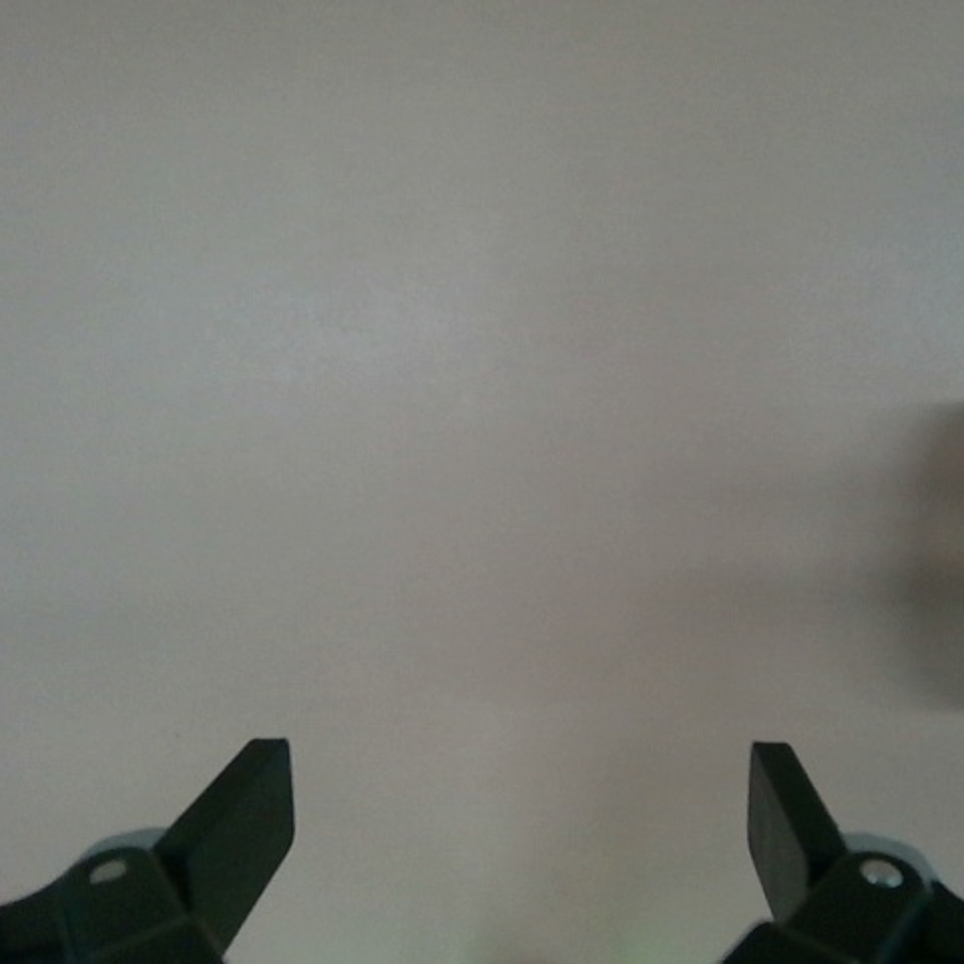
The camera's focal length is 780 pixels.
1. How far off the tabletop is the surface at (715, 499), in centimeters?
0.0 centimeters
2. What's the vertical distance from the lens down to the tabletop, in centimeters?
62.6 centimeters
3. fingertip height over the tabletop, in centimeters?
47.2 centimeters
